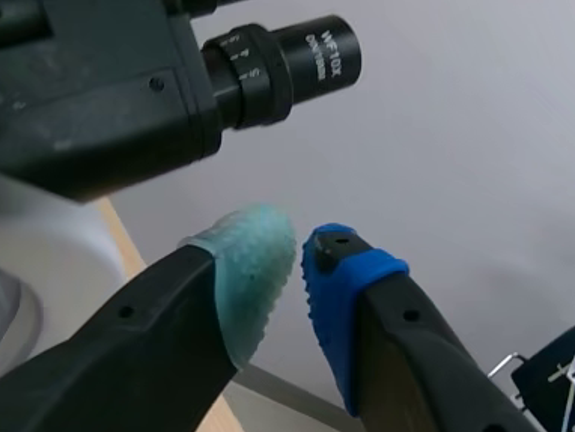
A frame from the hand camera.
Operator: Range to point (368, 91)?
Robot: Maybe 111.5 centimeters.
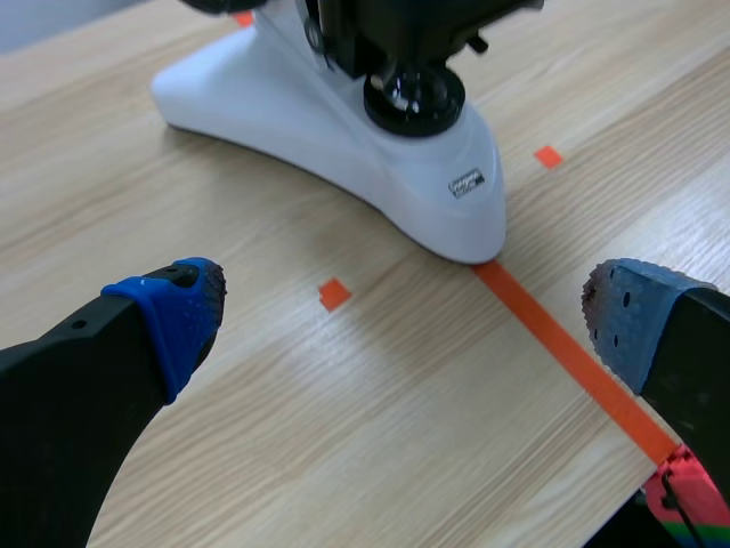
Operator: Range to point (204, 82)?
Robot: Maybe 33.4 centimeters.
